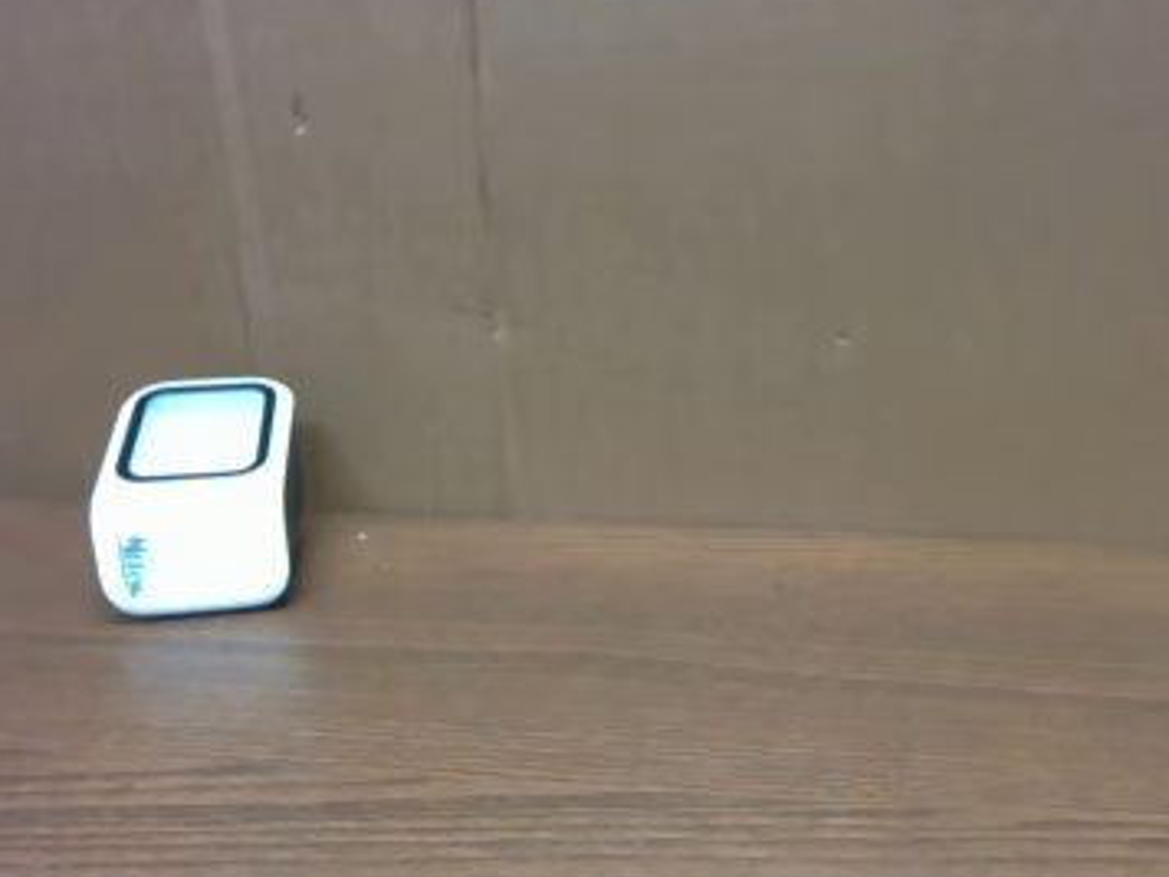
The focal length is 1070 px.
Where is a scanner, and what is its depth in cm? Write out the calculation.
Location: (198, 494)
Edge pixels: (90, 497), (293, 497)
Size in the image = 293 - 90 = 203 px
True size ≈ 9.5 cm
Distance = focal length × true size / size in the image = 1070 × 9.5 / 203 = 50.1 cm
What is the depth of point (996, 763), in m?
0.428
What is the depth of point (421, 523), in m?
0.641
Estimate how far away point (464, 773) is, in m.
0.418
